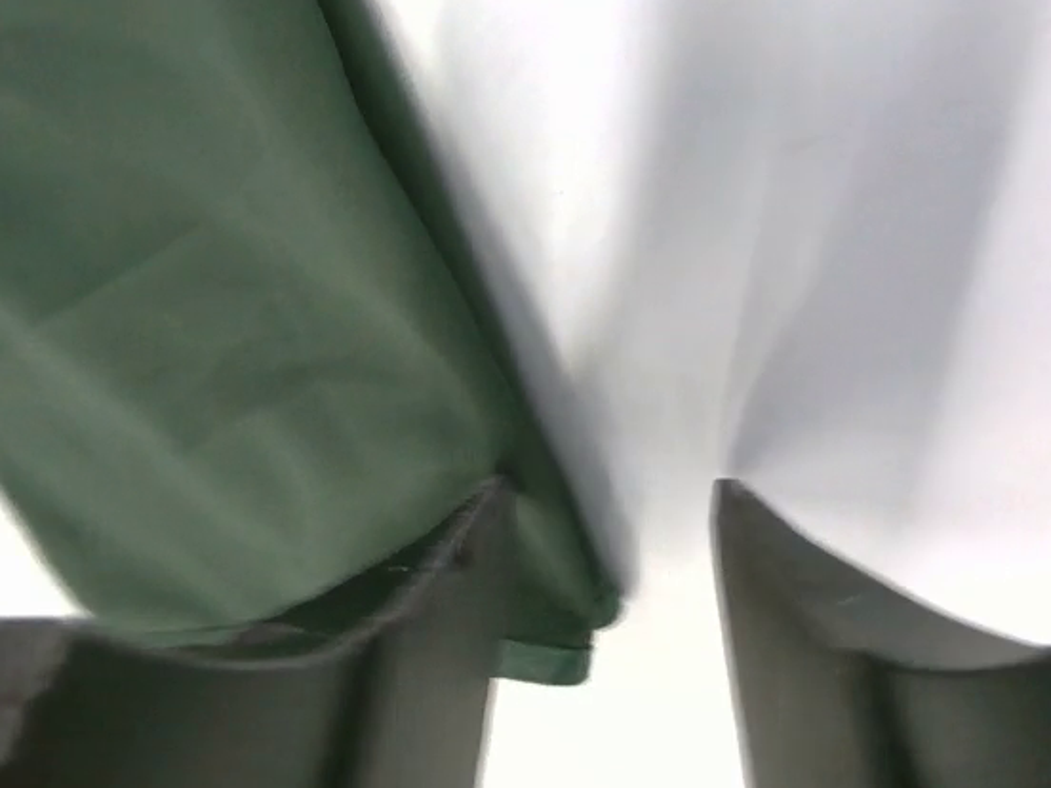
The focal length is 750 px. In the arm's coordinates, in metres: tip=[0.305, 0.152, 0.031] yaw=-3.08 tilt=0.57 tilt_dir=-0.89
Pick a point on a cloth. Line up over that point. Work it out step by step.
Cloth: at (210, 292)
Going straight down, the gripper lands at: (643, 449)
Offset right in the image ≈ -0.102 m
Offset up in the image ≈ 0.030 m
Image right, in the arm's axes = (cos(yaw), sin(yaw)) = (cos(-3.08), sin(-3.08)) = (-0.998, -0.062)
Image up, in the arm's axes = (-sin(yaw), cos(yaw)) = (0.062, -0.998)
Move = offset right · image right + offset up · image up = -0.102 · (-0.998, -0.062) + 0.030 · (0.062, -0.998) = (0.104, -0.024) m
New position = tip + move = (0.305, 0.152) + (0.104, -0.024) = (0.409, 0.128) m
Length of the move = √(0.104² + (-0.024)²) = 0.107 m
Lined up before moving (within 0.02 m)? 0.107 ≥ 0.02, so no
